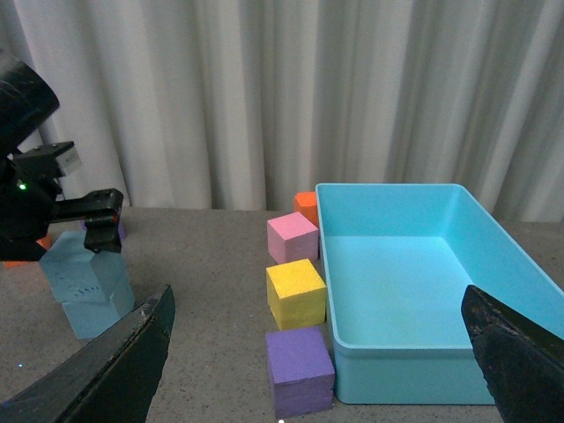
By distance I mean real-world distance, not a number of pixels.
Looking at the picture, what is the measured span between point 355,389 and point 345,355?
0.171 feet

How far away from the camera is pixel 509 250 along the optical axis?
0.433 meters

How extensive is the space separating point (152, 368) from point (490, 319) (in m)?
0.084

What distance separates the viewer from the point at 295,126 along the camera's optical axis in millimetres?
660

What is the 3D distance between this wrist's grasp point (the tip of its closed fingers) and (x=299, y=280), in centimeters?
33.3

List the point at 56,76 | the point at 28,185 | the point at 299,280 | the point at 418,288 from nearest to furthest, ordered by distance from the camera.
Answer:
the point at 28,185, the point at 299,280, the point at 418,288, the point at 56,76

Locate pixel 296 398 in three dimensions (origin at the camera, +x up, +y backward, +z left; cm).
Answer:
(-17.5, -33.4, -1.3)

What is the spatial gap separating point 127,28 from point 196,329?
476 millimetres

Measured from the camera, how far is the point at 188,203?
71.7cm

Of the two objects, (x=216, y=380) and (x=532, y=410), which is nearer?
(x=532, y=410)

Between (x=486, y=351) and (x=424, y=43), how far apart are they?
629mm

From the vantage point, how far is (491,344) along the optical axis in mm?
87

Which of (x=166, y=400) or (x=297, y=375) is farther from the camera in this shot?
(x=166, y=400)

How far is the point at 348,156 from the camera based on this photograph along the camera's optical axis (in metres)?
0.713

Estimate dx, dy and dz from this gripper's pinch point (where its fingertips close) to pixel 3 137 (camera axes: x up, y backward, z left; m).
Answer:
(0.080, -0.153, 0.212)

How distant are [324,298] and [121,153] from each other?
0.502 m

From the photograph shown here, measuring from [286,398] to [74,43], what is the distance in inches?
23.88

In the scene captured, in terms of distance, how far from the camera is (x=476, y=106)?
623 mm

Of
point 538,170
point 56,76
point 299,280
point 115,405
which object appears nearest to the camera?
point 115,405

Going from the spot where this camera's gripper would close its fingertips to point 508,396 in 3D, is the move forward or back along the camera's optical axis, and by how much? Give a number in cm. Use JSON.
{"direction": "back", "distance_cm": 1.8}

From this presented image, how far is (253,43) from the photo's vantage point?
0.572m

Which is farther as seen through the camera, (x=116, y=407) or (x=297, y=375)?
(x=297, y=375)

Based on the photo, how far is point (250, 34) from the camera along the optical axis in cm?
56.3

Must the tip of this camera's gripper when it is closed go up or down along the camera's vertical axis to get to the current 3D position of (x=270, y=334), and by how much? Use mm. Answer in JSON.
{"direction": "down", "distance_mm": 101}

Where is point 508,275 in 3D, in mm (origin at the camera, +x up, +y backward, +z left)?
(-74, -432, -281)

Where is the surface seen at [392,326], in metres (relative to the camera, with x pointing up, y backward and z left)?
(-0.140, -0.442, -0.139)

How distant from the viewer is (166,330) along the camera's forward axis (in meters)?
0.093
